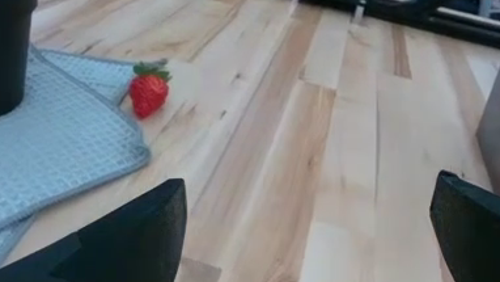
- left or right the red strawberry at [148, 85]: left
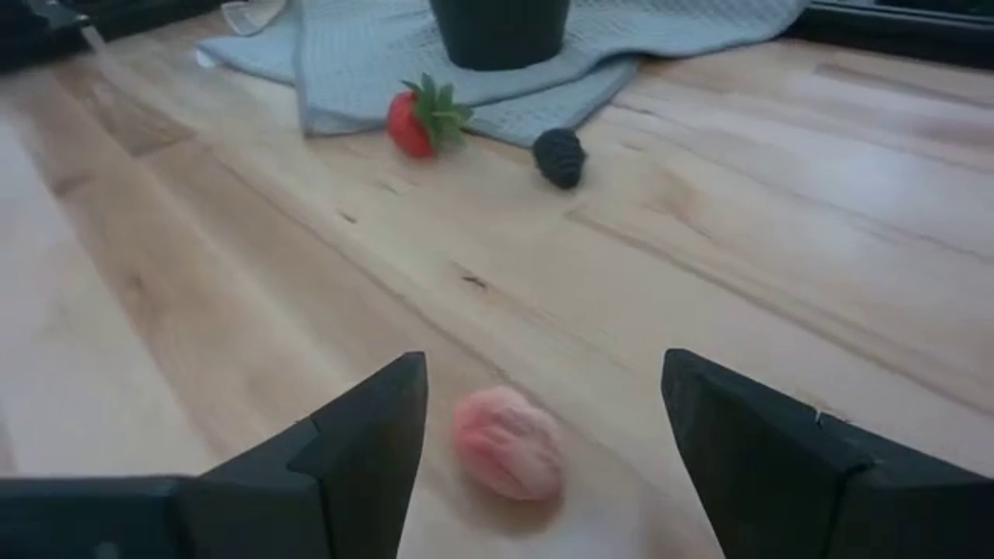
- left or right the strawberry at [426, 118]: left
